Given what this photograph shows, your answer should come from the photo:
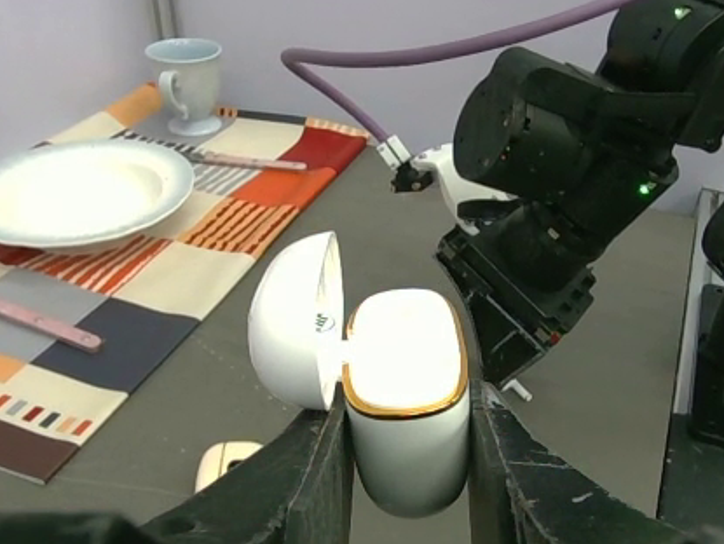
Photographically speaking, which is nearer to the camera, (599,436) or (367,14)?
(599,436)

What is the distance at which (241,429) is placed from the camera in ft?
1.534

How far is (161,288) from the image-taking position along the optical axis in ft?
1.954

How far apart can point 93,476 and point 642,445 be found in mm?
366

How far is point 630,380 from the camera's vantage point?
20.07 inches

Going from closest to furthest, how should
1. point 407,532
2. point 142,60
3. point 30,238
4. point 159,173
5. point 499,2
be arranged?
1. point 407,532
2. point 30,238
3. point 159,173
4. point 499,2
5. point 142,60

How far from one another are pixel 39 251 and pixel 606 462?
0.515 metres

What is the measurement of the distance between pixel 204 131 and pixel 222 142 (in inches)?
1.53

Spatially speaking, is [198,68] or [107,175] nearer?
[107,175]

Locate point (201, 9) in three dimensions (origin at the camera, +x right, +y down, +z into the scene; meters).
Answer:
(-0.211, -0.346, 0.933)

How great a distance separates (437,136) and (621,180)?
51.7cm

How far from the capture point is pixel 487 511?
0.323ft

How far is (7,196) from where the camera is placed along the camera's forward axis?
668 mm

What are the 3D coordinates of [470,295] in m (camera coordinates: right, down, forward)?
(0.072, 0.016, 0.449)

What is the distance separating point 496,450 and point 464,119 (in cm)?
28.8

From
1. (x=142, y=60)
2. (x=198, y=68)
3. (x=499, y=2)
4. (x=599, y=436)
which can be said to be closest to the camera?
(x=599, y=436)

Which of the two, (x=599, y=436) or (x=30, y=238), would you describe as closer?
(x=599, y=436)

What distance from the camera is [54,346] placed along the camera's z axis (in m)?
0.532

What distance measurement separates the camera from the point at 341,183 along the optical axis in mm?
763

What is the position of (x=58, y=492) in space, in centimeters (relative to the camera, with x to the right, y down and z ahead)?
(-18.7, 13.6, 42.3)

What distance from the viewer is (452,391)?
11.5cm

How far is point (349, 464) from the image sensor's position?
126 mm

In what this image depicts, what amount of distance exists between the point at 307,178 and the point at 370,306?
0.629 metres
